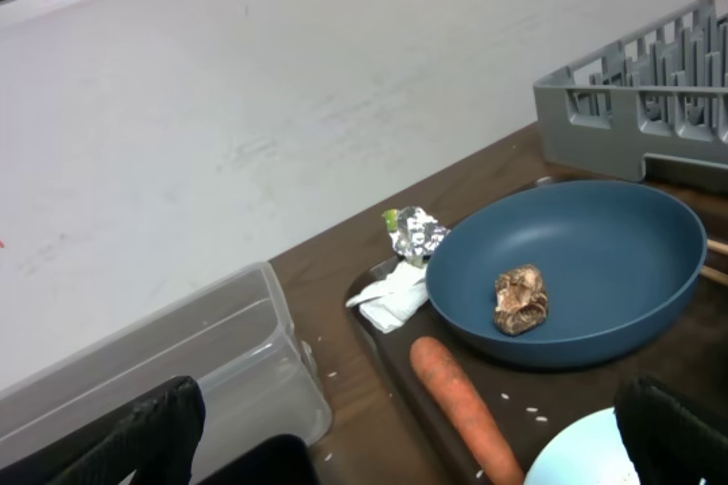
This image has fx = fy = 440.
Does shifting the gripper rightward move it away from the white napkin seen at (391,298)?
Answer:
yes
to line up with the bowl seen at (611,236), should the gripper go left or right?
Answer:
right
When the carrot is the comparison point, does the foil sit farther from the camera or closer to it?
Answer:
farther
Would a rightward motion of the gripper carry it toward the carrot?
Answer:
yes
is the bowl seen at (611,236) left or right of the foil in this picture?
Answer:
right
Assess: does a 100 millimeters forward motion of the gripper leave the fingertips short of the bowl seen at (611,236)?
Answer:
yes
